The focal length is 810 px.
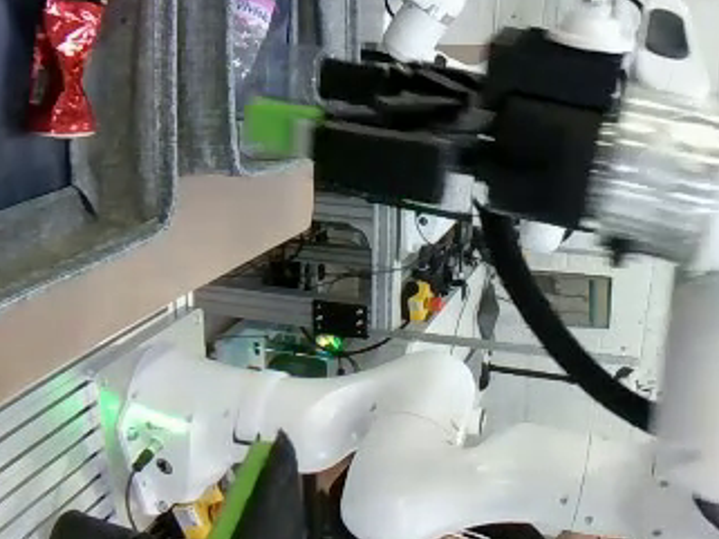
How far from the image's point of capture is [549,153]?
35.0 cm

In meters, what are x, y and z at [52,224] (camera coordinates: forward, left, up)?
(0.581, 0.230, 0.032)

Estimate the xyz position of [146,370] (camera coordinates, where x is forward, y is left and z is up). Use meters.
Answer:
(0.952, 0.256, -0.119)

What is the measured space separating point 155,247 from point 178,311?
0.339m

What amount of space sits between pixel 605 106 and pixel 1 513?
70.2 centimetres

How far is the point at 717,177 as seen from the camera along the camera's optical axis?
0.328 metres

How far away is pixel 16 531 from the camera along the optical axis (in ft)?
2.532

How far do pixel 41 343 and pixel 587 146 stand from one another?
0.441 meters

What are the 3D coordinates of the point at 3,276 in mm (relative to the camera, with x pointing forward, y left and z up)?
(508, 237, -5)

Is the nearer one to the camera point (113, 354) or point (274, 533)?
point (274, 533)

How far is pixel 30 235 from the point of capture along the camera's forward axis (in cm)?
55.9

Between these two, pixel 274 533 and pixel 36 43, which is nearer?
pixel 274 533

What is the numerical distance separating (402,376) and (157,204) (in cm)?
39.9

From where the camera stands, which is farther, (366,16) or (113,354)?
(366,16)

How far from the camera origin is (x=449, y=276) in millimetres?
2317

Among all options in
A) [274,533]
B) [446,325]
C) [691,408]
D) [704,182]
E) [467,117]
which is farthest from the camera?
[446,325]

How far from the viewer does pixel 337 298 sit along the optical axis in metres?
2.060

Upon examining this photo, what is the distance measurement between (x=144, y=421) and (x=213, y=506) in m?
0.198

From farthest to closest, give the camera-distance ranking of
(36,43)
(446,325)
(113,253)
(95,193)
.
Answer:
(446,325), (95,193), (113,253), (36,43)

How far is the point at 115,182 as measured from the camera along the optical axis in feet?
2.015

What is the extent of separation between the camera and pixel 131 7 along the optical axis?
1.893 ft

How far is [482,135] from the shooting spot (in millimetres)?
362

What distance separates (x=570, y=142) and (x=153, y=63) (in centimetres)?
35.5
